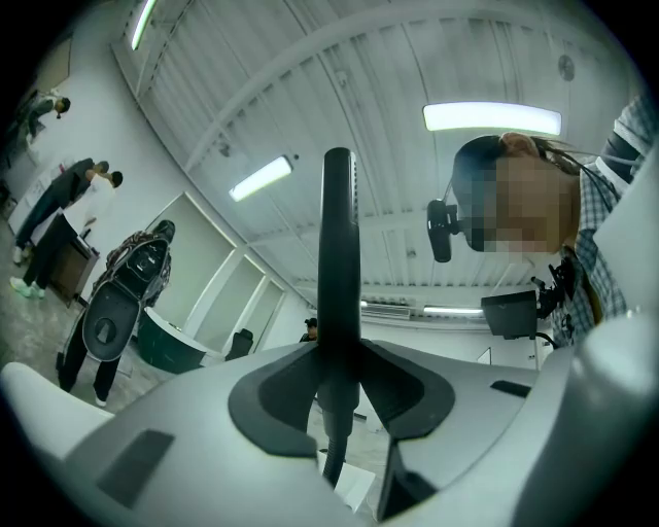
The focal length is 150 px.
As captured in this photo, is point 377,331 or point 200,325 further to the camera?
point 377,331

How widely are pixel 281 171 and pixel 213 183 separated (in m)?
1.903

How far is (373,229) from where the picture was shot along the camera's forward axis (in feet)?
6.309

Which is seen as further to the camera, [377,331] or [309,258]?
[377,331]

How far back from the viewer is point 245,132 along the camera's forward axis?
1467 mm

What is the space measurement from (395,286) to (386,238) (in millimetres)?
1342

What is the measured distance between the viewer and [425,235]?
6.609 ft

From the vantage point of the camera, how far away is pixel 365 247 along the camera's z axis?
259.0 cm

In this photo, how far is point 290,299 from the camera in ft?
14.683

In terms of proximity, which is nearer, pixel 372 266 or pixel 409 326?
pixel 372 266

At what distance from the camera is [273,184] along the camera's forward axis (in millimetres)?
2077

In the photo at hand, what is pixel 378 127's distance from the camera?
120.6cm

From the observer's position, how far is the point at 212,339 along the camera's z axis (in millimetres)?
2559

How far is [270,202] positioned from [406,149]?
6.809 ft

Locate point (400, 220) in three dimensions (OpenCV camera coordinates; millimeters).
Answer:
(800, -500, 1758)

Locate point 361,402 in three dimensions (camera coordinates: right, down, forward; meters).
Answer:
(0.710, 3.549, 3.083)

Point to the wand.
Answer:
(337, 247)

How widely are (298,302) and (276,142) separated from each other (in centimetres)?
417.7
